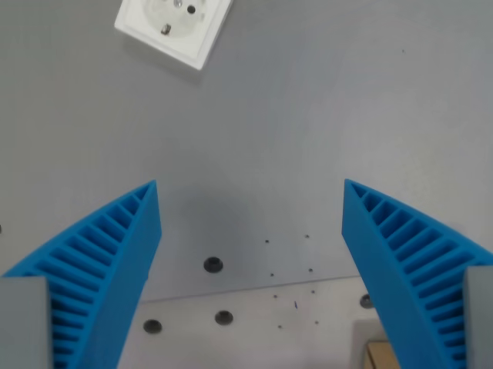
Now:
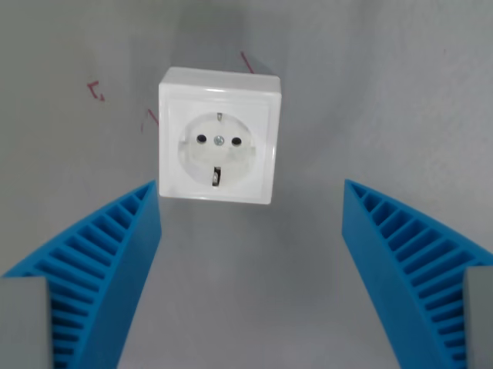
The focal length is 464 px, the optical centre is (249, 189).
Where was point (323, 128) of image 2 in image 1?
[262, 37]
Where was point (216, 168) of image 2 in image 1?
[167, 24]
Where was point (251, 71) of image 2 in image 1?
out of view
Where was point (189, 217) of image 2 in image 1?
[129, 73]
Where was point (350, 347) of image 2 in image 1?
[222, 235]
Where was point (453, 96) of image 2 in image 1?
[363, 49]
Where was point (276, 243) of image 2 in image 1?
[193, 122]
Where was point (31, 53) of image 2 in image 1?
out of view
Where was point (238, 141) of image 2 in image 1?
[192, 10]
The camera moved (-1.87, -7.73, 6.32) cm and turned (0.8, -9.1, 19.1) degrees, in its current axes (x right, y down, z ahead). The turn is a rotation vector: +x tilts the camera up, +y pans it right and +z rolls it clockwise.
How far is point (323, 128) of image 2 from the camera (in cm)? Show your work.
Match in image 1: (262, 37)
Lens distortion: small
Corrected for the turn = (262, 37) rotated by (-0.8, 9.1, -19.1) degrees = (285, 35)
Shift in y = 35 − 128 = -93 px
Pixels from centre = 35 − 189 = -154 px
Depth = (focal length × move down − pixels from centre × move ahead) / shift = (464 × (-7.73) − (-154) × 6.32) / (-93) = (-3586.72 − (-973.28)) / (-93) = -2613.44 / (-93) = 28.1 cm
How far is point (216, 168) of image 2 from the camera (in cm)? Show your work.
Match in image 1: (167, 24)
Lens distortion: small
Corrected for the turn = (167, 24) rotated by (-0.8, 9.1, -19.1) degrees = (194, 58)
Shift in y = 58 − 168 = -110 px
Pixels from centre = 58 − 189 = -131 px
Depth = (focal length × move down − pixels from centre × move ahead) / shift = (464 × (-7.73) − (-131) × 6.32) / (-110) = (-3586.72 − (-827.92)) / (-110) = -2758.8 / (-110) = 25.1 cm
